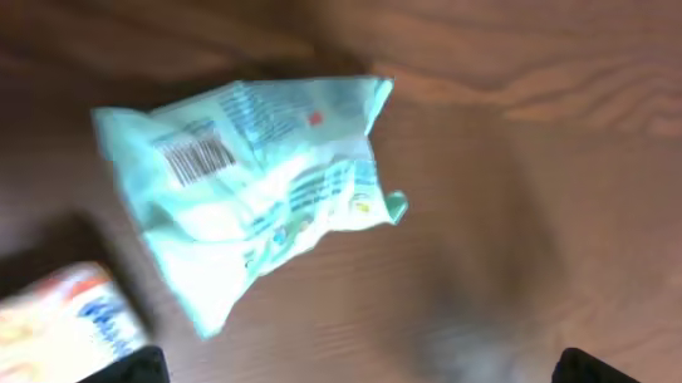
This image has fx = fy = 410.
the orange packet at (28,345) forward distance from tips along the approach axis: 0.027 m
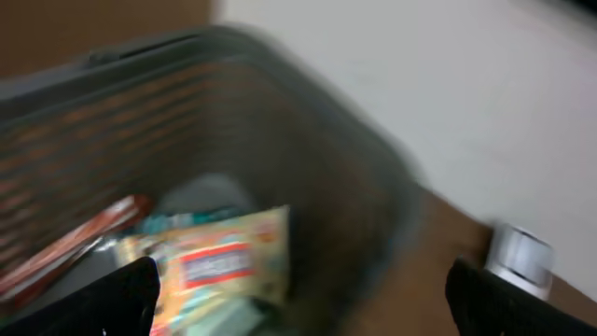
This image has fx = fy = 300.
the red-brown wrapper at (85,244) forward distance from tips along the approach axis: 0.222 m
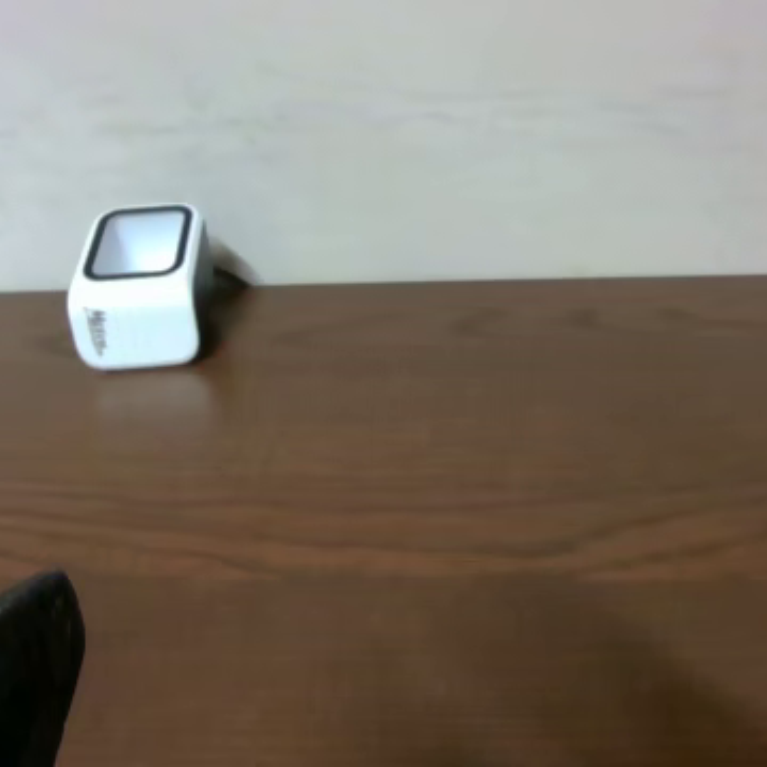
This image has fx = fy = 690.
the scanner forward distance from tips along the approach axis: 0.371 m
